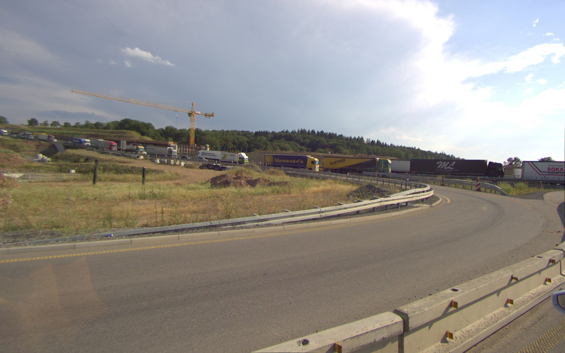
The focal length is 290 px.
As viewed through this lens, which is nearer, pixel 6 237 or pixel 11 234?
pixel 6 237

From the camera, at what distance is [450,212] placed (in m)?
12.8

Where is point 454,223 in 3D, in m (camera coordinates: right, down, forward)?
(5.75, 1.46, 9.79)

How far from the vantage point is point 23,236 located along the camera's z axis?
20.4 ft

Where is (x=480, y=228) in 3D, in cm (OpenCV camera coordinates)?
(609, 148, 903)

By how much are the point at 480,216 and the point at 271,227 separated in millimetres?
9103

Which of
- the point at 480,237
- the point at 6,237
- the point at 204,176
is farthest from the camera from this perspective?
the point at 204,176

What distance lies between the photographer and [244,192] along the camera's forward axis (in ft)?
67.7

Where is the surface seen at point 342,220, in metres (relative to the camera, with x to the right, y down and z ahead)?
(2.03, 1.40, 10.14)

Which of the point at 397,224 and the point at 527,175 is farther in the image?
the point at 527,175

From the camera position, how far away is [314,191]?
81.9 feet

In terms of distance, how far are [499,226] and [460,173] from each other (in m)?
53.5

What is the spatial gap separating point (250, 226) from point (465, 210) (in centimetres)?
1121

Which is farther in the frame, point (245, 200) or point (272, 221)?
point (245, 200)

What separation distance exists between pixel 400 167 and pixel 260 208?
6776 cm

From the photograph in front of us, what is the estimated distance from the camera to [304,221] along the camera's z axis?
9108 mm

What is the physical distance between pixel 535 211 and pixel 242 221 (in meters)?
14.2

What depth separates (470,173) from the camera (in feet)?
180

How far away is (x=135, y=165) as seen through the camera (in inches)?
2669

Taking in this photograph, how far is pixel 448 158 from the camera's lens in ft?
194

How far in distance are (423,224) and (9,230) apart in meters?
11.4

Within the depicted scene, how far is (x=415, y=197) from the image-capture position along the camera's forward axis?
1823 cm

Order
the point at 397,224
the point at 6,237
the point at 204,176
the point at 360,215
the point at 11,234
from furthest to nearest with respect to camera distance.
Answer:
1. the point at 204,176
2. the point at 360,215
3. the point at 397,224
4. the point at 11,234
5. the point at 6,237
